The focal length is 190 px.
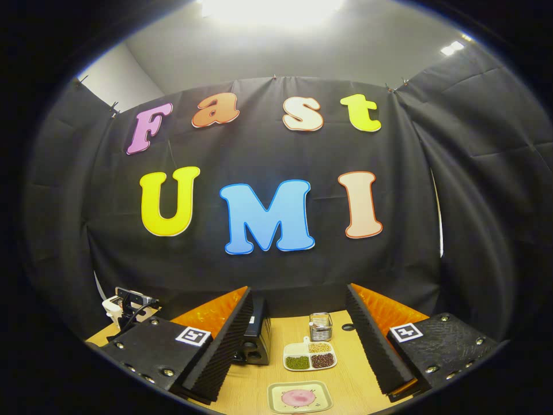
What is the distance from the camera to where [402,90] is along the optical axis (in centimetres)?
69.4

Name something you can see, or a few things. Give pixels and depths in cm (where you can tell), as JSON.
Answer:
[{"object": "small jar", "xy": [320, 326], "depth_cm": 47.9}, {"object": "table", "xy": [351, 374]}, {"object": "plate", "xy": [299, 397]}]

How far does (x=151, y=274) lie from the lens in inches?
25.07

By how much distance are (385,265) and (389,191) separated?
0.37m

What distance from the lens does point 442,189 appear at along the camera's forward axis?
1.847 ft

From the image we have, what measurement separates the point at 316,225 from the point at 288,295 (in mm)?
346

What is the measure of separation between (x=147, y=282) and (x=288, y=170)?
0.84 meters

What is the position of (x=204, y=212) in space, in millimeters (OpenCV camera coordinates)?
(-278, 23, 676)

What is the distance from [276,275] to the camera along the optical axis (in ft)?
2.20

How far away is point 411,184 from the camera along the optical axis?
664 millimetres

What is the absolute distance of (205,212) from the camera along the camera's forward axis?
0.68 meters

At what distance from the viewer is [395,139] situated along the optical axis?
71.0 cm

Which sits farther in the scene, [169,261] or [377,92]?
[377,92]

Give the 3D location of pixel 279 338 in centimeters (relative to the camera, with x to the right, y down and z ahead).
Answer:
(-0.4, 52.6, 50.0)

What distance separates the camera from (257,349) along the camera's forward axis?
1.102 feet

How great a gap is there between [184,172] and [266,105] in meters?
0.49

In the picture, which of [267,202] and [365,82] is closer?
[267,202]

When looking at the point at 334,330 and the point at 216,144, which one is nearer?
the point at 334,330
